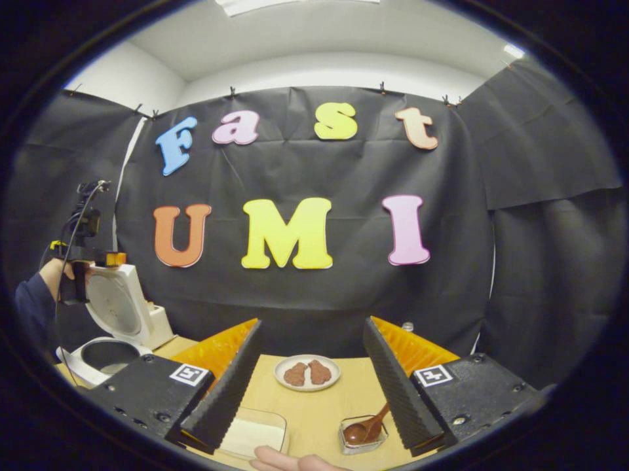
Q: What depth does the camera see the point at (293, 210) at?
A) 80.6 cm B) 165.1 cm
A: A)
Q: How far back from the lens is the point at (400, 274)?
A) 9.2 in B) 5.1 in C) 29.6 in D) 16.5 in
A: C)
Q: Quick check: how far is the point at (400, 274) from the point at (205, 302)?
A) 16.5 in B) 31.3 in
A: B)
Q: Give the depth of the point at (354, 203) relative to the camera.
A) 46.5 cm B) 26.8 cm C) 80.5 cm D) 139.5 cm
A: C)
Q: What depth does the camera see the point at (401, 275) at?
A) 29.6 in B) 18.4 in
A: A)
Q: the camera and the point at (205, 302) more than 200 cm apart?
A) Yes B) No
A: B)
